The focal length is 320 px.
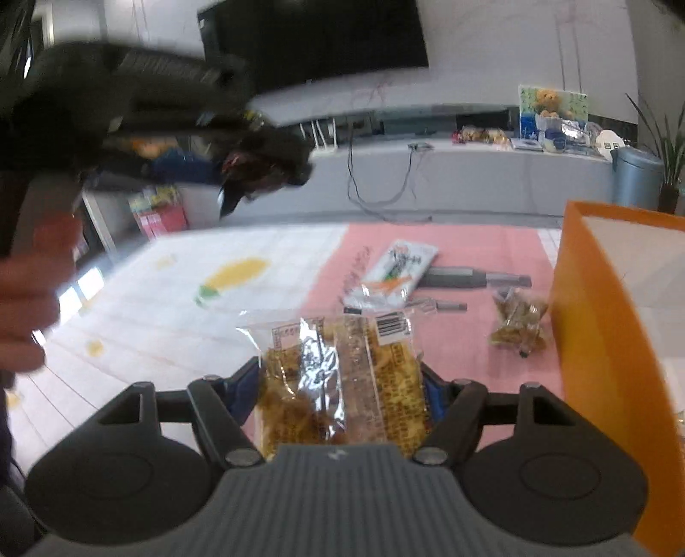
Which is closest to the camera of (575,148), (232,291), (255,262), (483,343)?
(483,343)

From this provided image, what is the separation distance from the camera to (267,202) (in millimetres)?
1727

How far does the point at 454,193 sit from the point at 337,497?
150.7 centimetres

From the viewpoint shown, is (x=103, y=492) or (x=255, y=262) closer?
(x=103, y=492)

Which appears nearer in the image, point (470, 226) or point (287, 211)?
point (470, 226)

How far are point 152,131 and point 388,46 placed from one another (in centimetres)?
155.7

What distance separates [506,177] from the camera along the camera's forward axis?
1243 mm

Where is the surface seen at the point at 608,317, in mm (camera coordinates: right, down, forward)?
(162, 18, 142)

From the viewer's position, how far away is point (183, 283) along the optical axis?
0.470 m

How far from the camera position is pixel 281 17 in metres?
1.202

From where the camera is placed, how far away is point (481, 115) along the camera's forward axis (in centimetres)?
136.0

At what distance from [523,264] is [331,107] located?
1.567m

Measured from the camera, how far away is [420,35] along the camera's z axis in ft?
3.639

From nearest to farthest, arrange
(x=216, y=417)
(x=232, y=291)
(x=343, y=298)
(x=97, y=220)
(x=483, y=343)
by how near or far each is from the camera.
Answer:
(x=216, y=417)
(x=483, y=343)
(x=343, y=298)
(x=232, y=291)
(x=97, y=220)

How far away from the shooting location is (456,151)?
4.123ft

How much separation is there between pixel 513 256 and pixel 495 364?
182 mm

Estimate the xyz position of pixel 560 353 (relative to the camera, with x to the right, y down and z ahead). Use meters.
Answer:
(0.193, 0.058, 0.229)

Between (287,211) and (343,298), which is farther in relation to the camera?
(287,211)

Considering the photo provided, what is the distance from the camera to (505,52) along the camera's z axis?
108.6cm

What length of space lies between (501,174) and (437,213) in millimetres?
366

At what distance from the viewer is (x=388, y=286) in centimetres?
35.2

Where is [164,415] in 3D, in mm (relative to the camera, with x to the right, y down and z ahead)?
(-51, 38, 79)

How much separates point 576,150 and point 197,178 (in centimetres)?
160.0
